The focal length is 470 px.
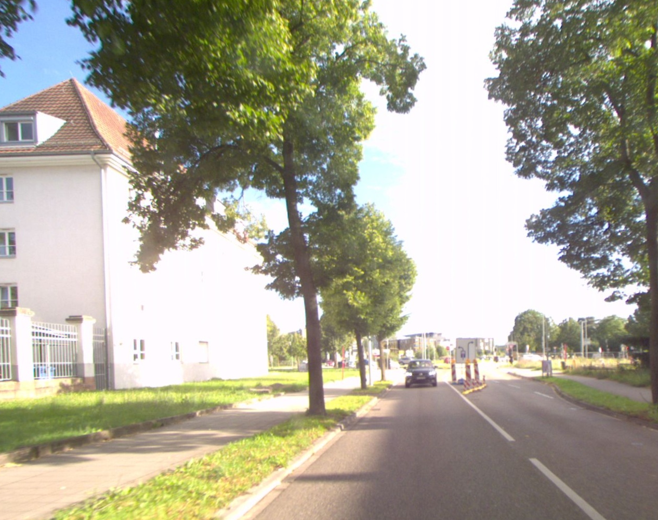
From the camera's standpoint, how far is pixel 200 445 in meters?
9.24

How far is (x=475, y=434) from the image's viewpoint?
9.68 m

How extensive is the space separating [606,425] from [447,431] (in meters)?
4.14

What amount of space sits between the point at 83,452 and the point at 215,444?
7.22 feet

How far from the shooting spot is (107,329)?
25.2 m

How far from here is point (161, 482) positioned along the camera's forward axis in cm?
646

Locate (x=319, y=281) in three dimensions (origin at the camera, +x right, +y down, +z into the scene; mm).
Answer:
(-144, 619, 13050)

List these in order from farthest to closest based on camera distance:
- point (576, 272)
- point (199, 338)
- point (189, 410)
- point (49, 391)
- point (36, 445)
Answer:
point (199, 338), point (49, 391), point (189, 410), point (576, 272), point (36, 445)

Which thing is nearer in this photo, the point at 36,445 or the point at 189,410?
the point at 36,445

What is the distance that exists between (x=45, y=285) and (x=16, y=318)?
680cm

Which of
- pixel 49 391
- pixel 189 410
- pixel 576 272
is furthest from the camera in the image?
pixel 49 391

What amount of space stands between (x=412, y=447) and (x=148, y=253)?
7.19 meters

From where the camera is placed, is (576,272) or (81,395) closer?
(576,272)

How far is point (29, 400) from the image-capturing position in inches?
772

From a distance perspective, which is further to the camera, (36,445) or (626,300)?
(626,300)

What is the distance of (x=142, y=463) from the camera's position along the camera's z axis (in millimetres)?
7843

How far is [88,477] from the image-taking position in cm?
709

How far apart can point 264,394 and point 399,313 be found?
14.2 meters

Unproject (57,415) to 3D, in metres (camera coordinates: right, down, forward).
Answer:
(-7.58, 4.50, 14.39)

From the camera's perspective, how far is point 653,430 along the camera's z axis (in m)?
8.87

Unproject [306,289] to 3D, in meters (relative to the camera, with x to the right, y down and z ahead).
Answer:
(-0.48, 0.78, 12.37)

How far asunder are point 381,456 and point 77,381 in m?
18.7

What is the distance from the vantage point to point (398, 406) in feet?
53.5
